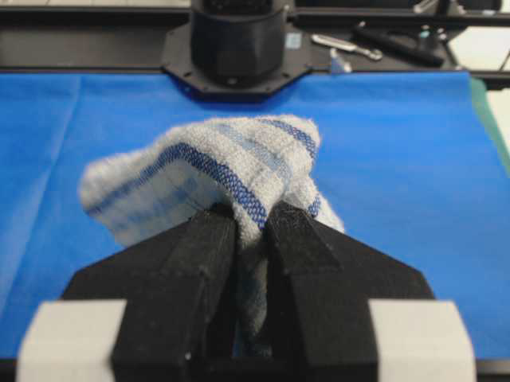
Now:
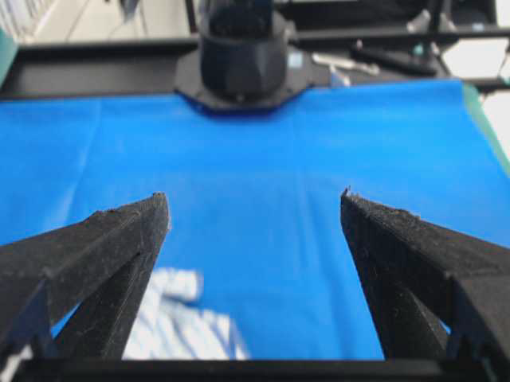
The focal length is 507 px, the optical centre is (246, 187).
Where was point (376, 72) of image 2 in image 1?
[379, 57]
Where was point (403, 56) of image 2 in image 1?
[409, 41]
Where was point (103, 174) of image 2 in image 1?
[80, 162]
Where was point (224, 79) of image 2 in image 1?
[215, 61]
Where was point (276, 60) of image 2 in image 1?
[274, 42]
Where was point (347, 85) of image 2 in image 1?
[348, 72]
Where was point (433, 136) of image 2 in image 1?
[437, 134]
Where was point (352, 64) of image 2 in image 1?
[354, 47]
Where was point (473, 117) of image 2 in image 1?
[480, 115]
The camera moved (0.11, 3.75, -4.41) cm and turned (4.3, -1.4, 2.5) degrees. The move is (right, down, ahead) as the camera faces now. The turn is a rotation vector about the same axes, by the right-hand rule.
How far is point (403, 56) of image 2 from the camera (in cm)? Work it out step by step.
In image 1: (409, 41)
Lens distortion: small
Without the rotation = (409, 41) rotated by (-4.3, 1.4, -2.5) degrees = (414, 73)
Disparity in y = 73 − 56 = 17 px
Pixels from centre = 73 − 187 = -114 px
Depth = (focal length × move down − pixels from centre × move ahead) ÷ disparity = (507 × 3.75 − (-114) × (-4.41)) ÷ 17 = (1901.25 − 502.74) ÷ 17 = 1398.51 ÷ 17 = 82.3 cm
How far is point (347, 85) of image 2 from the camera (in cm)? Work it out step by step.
In image 1: (348, 72)
Lens distortion: small
Without the rotation = (348, 72) rotated by (-4.3, 1.4, -2.5) degrees = (355, 106)
Disparity in y = 106 − 85 = 21 px
Pixels from centre = 106 − 187 = -81 px
Depth = (focal length × move down − pixels from centre × move ahead) ÷ disparity = (507 × 3.75 − (-81) × (-4.41)) ÷ 21 = (1901.25 − 357.21) ÷ 21 = 1544.04 ÷ 21 = 73.5 cm
